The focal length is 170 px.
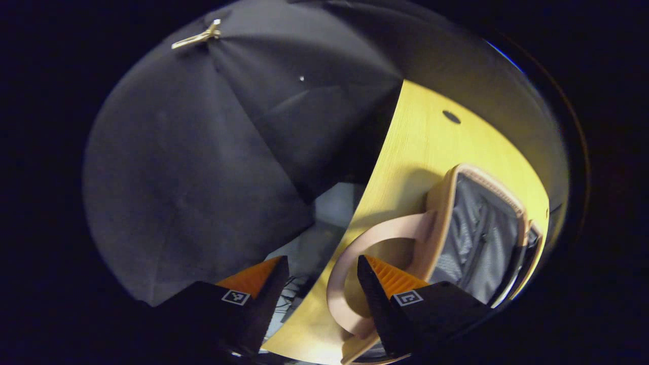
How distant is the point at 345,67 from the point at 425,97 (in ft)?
0.77

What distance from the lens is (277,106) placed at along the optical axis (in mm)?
347

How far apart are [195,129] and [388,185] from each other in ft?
1.12

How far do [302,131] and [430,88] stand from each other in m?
0.44

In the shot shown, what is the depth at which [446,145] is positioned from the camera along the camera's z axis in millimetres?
240

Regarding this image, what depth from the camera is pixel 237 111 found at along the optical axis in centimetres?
26.3

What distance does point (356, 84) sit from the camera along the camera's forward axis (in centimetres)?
38.3

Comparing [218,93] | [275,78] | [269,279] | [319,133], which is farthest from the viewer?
[319,133]

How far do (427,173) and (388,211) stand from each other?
100 millimetres

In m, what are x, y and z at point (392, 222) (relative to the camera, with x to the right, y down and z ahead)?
(0.067, 0.041, 0.145)

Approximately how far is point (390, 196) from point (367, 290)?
139 millimetres

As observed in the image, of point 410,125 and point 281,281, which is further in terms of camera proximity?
point 410,125

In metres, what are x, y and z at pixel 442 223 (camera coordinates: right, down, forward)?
(0.105, 0.038, 0.112)

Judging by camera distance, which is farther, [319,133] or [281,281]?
[319,133]

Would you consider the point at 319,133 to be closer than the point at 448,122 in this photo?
No

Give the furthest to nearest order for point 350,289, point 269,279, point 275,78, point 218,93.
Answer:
point 275,78 → point 218,93 → point 350,289 → point 269,279

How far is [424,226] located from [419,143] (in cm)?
17.9

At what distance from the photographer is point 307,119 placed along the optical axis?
1.406 ft

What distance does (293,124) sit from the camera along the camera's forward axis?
41.2cm

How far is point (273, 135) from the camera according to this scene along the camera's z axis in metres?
0.39

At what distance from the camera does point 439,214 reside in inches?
4.83

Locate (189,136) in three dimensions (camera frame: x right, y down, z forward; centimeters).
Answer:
(-24.7, -10.1, 20.8)

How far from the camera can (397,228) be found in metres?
0.14
